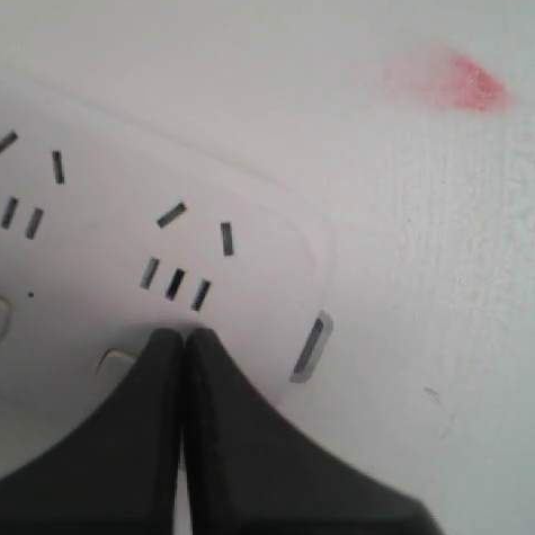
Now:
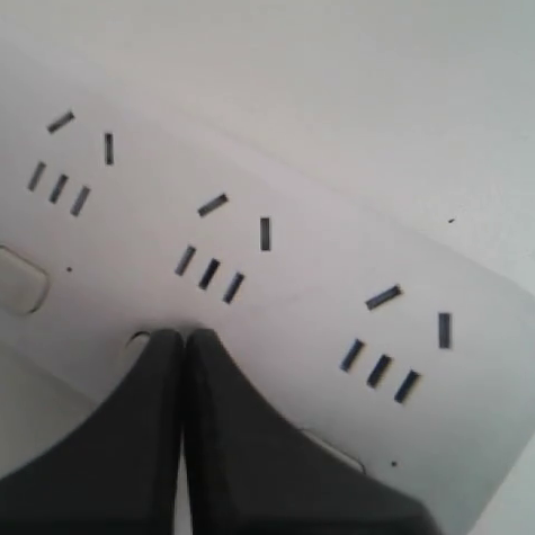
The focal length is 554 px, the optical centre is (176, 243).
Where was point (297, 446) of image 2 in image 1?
on the gripper
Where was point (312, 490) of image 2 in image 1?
on the gripper
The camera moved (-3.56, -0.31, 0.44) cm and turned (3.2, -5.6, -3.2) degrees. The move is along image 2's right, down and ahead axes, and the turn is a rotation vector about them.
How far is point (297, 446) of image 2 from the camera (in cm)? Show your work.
In image 1: it moves with the camera, so can't triangulate
Depth ~ 7.2 cm
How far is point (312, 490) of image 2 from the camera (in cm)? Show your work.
In image 1: it moves with the camera, so can't triangulate
Depth ~ 5.9 cm
